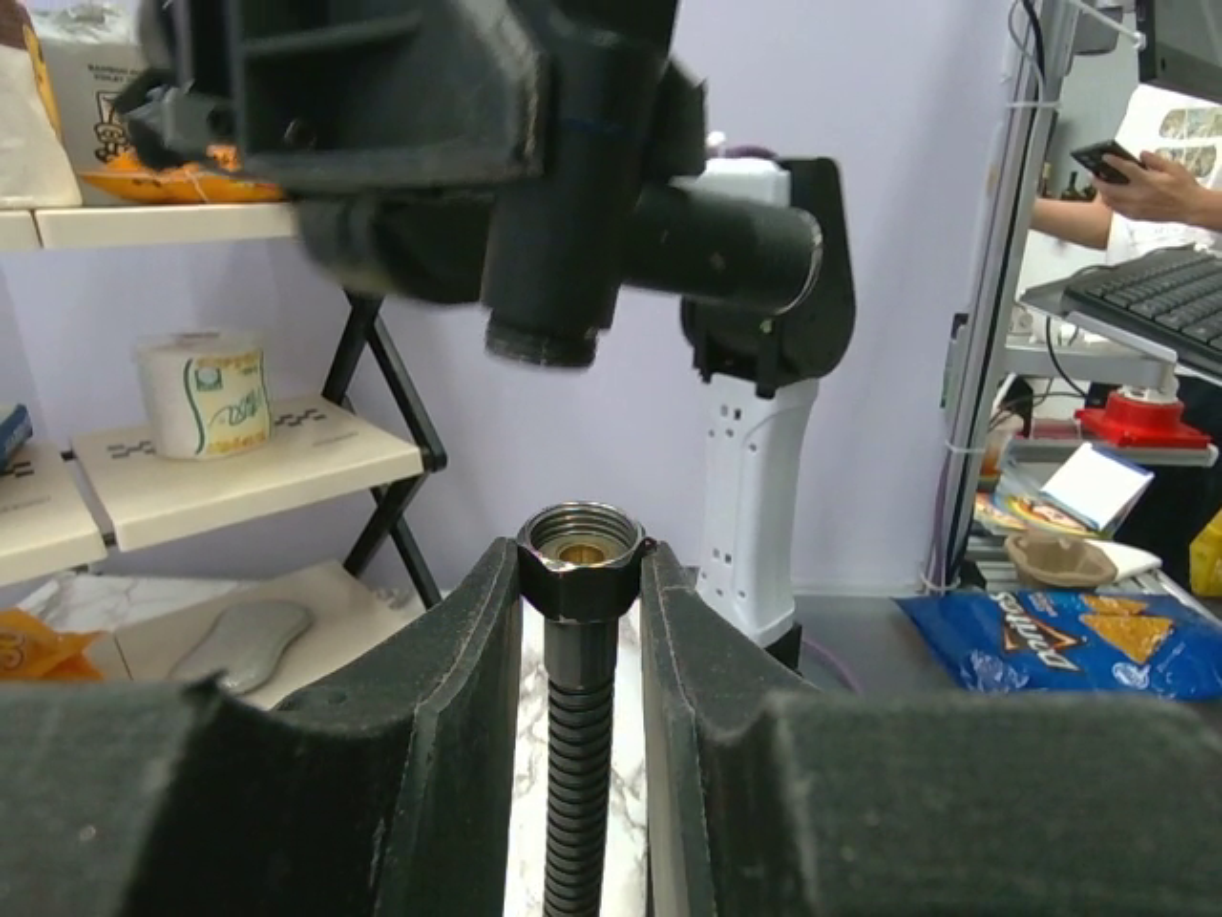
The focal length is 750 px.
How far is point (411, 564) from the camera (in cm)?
76.5
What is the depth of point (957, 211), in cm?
72.8
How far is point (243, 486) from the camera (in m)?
0.57
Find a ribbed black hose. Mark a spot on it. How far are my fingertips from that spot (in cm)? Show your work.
Where the fingertips would meet: pixel (584, 562), depth ≈ 14.9 cm
Ribbed black hose: pixel (579, 715), depth ≈ 14.0 cm
Ahead = object depth - fingertip depth = 14.0 - 14.9 = -0.9 cm
Right of the fingertips ≈ -0.1 cm
Down from the fingertips ≈ 2.8 cm
Distance = √(ahead² + right² + down²) = √((-0.9)² + (-0.1)² + 2.8²) = 2.9 cm
